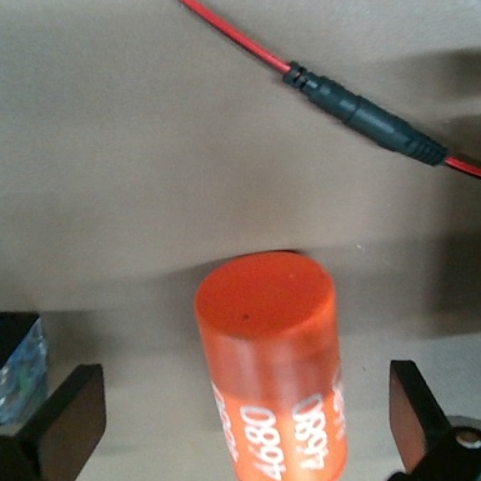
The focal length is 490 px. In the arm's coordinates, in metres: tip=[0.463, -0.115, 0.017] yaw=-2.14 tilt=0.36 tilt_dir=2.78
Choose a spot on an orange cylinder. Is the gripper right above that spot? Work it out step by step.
Orange cylinder: pixel (269, 366)
Where the gripper would land: (249, 373)
Gap right in the image ≈ 0.006 m
Gap up in the image ≈ 0.016 m
Image right, in the arm's axes = (cos(yaw), sin(yaw)) = (cos(-2.14), sin(-2.14)) = (-0.539, -0.842)
Image up, in the arm's axes = (-sin(yaw), cos(yaw)) = (0.842, -0.539)
Move = gap right × image right + gap up × image up = 0.006 × (-0.539, -0.842) + 0.016 × (0.842, -0.539) = (0.010, -0.014) m
Goal = tip + move = (0.463, -0.115) + (0.010, -0.014) = (0.473, -0.129) m
Length of the move = √(0.010² + (-0.014)²) = 0.017 m
Lined up (within 0.02 m)? 0.017 < 0.02, so yes
